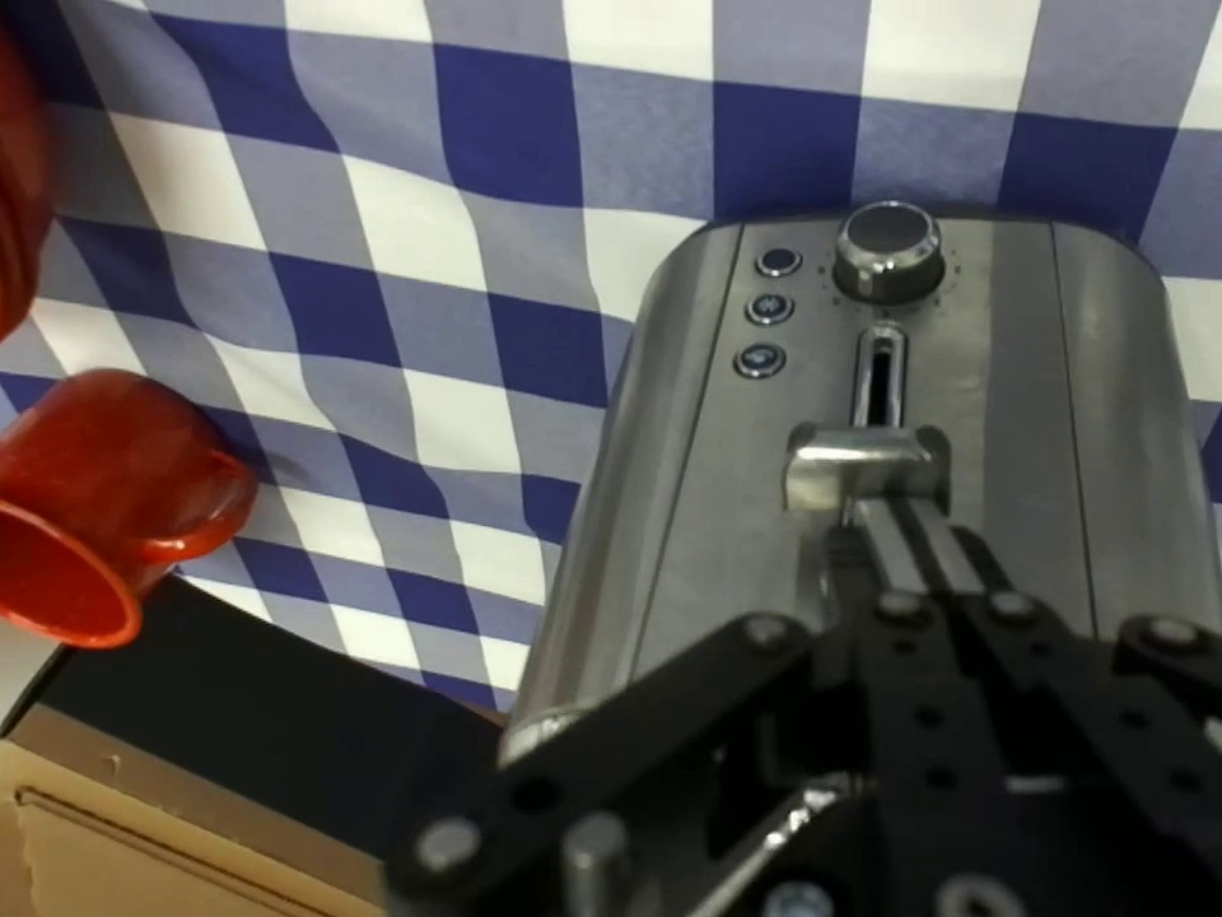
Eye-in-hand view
If the photo were read like a map with north at the top, which of the lever or the round knob would be further north? -> The round knob.
Is the lever neither right of the centre nor in the exact middle of the photo? -> No.
